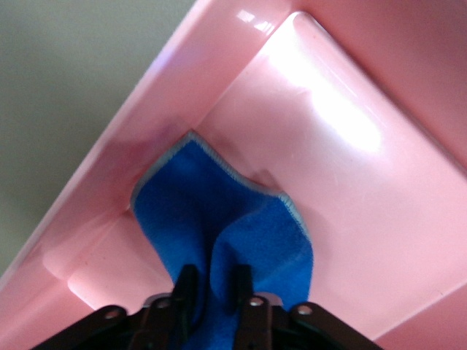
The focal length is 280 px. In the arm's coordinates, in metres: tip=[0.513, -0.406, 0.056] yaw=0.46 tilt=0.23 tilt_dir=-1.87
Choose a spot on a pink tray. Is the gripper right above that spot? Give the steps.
Pink tray: at (250, 74)
Going straight down, the gripper lands at: (216, 278)
Offset right in the picture ~ 0.015 m
Offset up in the picture ~ 0.115 m
Picture right, in the arm's axes = (cos(yaw), sin(yaw)) = (cos(0.46), sin(0.46)) = (0.896, 0.444)
Picture up, in the arm's axes = (-sin(yaw), cos(yaw)) = (-0.444, 0.896)
Move = offset right * picture right + offset up * picture up = 0.015 * (0.896, 0.444) + 0.115 * (-0.444, 0.896) = (-0.038, 0.110) m
Target = tip + move = (0.513, -0.406) + (-0.038, 0.110) = (0.475, -0.296) m
Length of the move = sqrt((-0.038)**2 + 0.110**2) = 0.116 m
Lined up (within 0.02 m)? 0.116 >= 0.02, so no
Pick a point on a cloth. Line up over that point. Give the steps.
Cloth: at (205, 216)
Going straight down, the gripper lands at: (216, 278)
Offset right in the picture ~ -0.013 m
Offset up in the picture ~ 0.026 m
Picture right, in the arm's axes = (cos(yaw), sin(yaw)) = (cos(0.46), sin(0.46)) = (0.896, 0.444)
Picture up, in the arm's axes = (-sin(yaw), cos(yaw)) = (-0.444, 0.896)
Move = offset right * picture right + offset up * picture up = -0.013 * (0.896, 0.444) + 0.026 * (-0.444, 0.896) = (-0.023, 0.018) m
Target = tip + move = (0.513, -0.406) + (-0.023, 0.018) = (0.490, -0.388) m
Length of the move = sqrt((-0.023)**2 + 0.018**2) = 0.029 m
Lined up already (within 0.02 m)? 0.029 >= 0.02, so no
